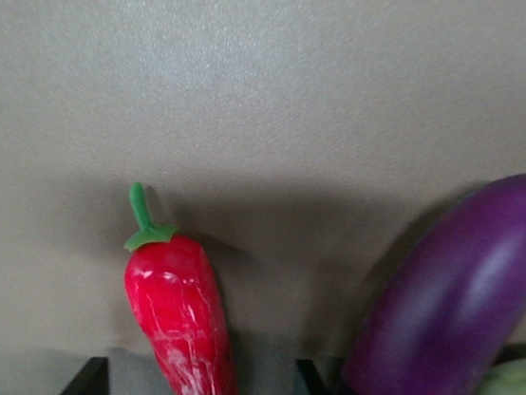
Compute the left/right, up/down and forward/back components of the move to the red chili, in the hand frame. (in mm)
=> From the current fingertip position, the red chili is reached by moving 5 mm left, 34 mm up and 36 mm back.
